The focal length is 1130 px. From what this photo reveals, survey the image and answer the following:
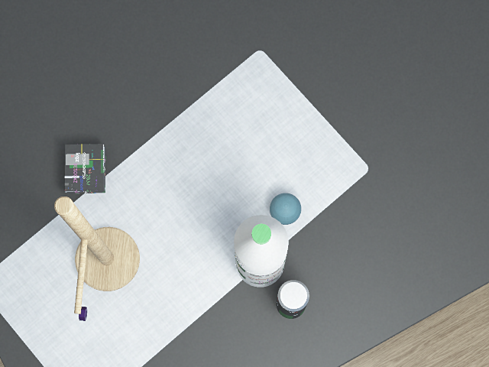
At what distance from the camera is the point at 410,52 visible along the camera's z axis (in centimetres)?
213.9

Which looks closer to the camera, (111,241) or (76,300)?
(76,300)

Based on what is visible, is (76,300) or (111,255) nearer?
(76,300)

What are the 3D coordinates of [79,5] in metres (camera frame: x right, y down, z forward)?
(-0.315, -0.339, 2.163)

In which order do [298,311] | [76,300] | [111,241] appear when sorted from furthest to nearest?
[111,241]
[298,311]
[76,300]

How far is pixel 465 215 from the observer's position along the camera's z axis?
6.795 ft

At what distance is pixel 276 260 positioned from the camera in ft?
5.942

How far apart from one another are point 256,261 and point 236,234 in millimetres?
57

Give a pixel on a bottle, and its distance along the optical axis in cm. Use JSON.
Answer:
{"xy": [260, 250], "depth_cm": 178.0}

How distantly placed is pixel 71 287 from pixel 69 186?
0.593 ft

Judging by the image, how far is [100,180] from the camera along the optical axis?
2.058 m

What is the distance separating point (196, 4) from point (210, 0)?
0.027 m

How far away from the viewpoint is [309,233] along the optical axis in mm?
2066

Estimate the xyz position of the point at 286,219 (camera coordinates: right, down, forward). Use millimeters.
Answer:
(74, 65, 2024)

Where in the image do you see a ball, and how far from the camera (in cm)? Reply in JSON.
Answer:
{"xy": [285, 208], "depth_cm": 201.7}

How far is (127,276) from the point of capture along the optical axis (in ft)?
6.678

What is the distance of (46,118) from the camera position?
2.115 m

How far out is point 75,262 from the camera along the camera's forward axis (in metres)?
2.044

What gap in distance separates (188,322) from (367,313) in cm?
32.2
